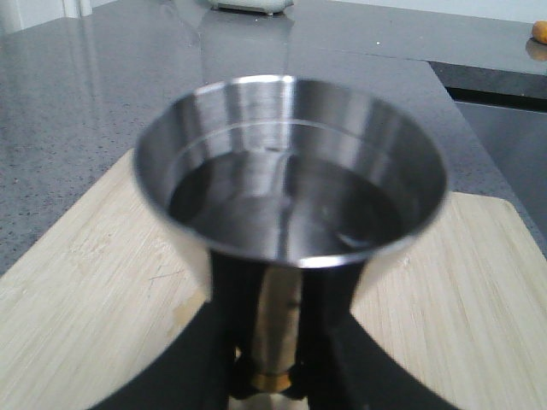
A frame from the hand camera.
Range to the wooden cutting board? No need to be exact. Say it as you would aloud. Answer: eight inches
